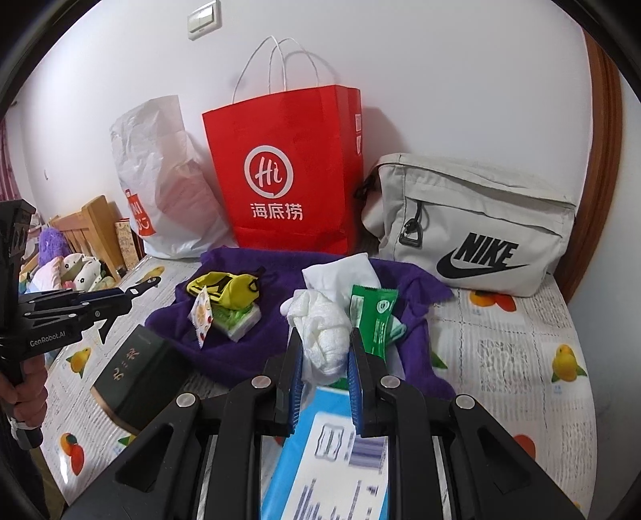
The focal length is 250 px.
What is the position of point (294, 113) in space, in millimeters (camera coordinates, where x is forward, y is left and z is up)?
(274, 41, 209)

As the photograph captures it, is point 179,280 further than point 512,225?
Yes

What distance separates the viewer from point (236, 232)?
1.468 ft

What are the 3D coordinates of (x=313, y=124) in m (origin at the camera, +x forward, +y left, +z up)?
(0.278, 0.016, 0.191)

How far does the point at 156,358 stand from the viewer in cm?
20.9

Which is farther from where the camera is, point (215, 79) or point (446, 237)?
point (215, 79)

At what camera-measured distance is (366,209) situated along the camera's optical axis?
1.223 ft

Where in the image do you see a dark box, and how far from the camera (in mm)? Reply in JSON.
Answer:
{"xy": [136, 376], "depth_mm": 186}

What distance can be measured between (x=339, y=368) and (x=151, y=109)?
455 millimetres

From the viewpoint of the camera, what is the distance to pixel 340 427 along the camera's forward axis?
0.512 ft

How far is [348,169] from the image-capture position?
0.33 meters

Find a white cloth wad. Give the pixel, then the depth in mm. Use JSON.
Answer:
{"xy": [324, 340], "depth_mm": 102}

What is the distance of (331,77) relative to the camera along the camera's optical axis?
0.33 m

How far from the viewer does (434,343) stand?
27.3 cm

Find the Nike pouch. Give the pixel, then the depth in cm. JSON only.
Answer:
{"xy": [473, 228], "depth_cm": 27.8}

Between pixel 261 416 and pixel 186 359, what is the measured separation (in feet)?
0.77

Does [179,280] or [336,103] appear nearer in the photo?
[336,103]

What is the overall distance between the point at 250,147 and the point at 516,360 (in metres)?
0.47

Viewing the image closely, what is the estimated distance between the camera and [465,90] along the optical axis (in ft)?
0.90

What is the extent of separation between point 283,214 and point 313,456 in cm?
33.2
